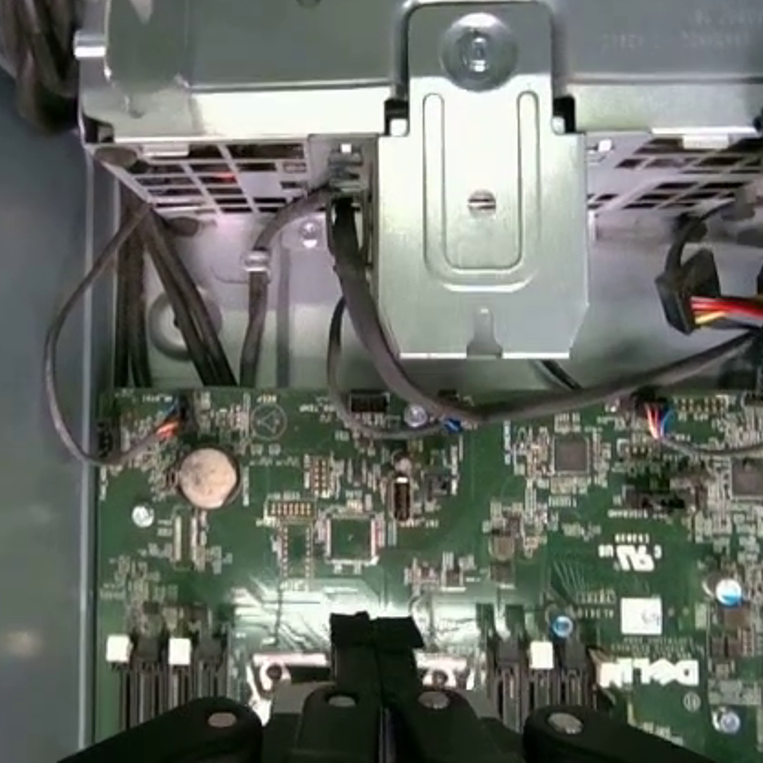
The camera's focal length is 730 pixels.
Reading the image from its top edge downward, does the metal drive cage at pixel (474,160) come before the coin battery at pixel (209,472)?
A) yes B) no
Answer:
A
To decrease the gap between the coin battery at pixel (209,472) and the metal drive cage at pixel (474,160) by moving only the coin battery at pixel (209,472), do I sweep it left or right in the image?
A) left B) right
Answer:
B
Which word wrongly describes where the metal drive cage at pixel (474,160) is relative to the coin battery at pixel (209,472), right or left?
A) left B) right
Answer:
A
